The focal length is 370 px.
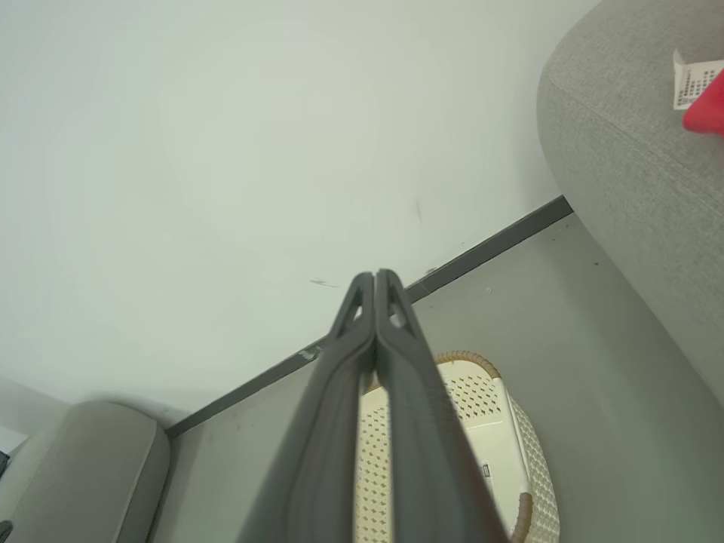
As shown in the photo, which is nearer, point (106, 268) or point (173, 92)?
point (173, 92)

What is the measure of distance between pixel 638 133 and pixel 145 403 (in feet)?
4.214

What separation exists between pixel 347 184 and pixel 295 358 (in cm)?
50.6

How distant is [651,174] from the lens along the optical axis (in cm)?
22.8

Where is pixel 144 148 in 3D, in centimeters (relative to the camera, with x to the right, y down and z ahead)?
(-33.0, -18.7, 56.1)

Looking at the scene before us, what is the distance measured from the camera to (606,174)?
28.5 cm

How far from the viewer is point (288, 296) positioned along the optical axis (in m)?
0.789

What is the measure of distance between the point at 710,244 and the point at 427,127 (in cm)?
40.9

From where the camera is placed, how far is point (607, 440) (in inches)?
17.09

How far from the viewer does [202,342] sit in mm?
900

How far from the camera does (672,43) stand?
22.7cm

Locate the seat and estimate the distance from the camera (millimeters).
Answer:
(702, 219), 192 millimeters

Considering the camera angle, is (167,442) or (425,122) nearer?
(425,122)

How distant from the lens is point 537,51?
472 mm

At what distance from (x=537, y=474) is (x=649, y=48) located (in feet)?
1.199

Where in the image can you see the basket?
[521, 467]

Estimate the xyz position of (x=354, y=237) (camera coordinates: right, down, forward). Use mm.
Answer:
(-13, -59, 681)

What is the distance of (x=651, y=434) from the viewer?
409 mm

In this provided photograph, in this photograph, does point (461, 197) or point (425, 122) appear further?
point (461, 197)
